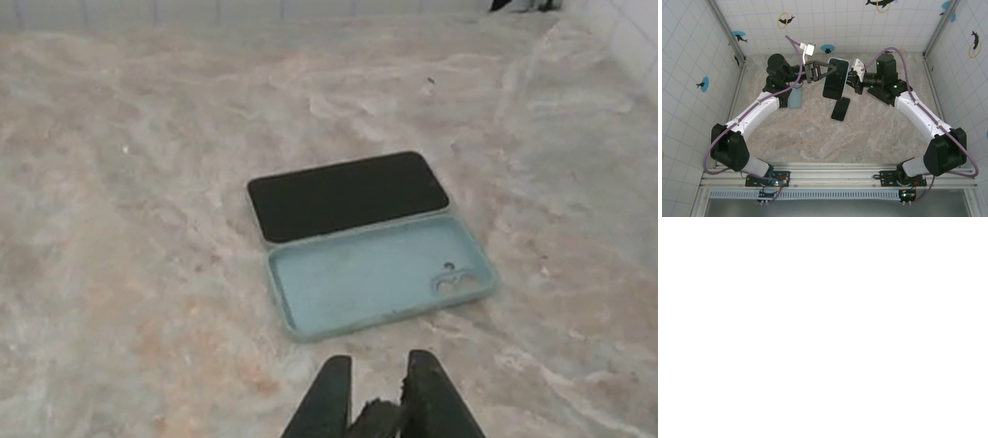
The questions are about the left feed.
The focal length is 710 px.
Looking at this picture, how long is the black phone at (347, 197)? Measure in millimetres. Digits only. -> 142
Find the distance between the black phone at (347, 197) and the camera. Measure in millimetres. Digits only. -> 533
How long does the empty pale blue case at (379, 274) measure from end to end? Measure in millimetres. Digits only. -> 156
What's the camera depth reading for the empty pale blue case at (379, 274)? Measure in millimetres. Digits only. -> 490
